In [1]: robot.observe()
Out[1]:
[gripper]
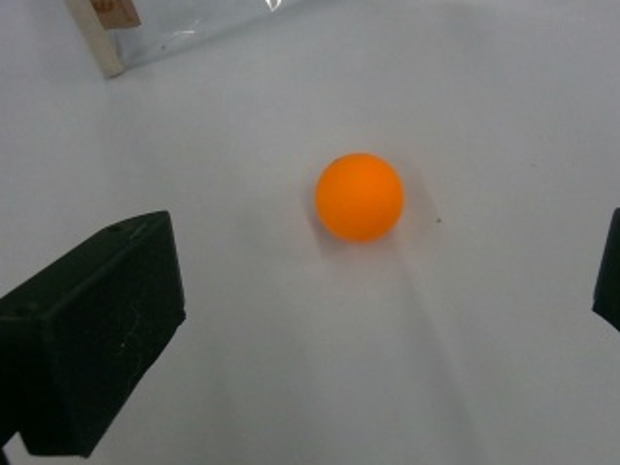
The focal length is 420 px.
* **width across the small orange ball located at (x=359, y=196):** 39 mm.
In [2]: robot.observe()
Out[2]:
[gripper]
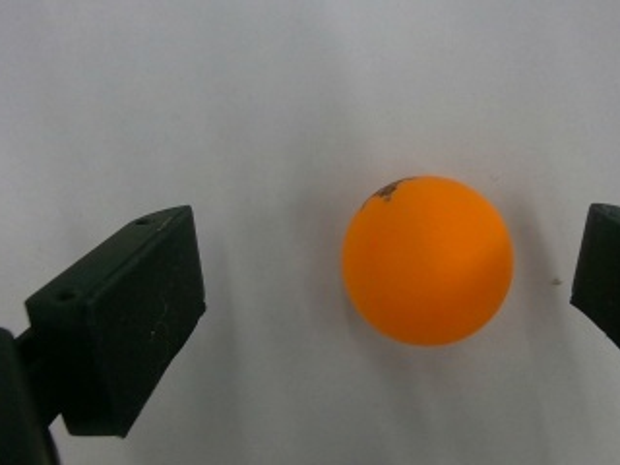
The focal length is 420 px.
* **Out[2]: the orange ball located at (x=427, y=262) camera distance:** 87 mm.
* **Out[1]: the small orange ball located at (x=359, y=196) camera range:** 177 mm.
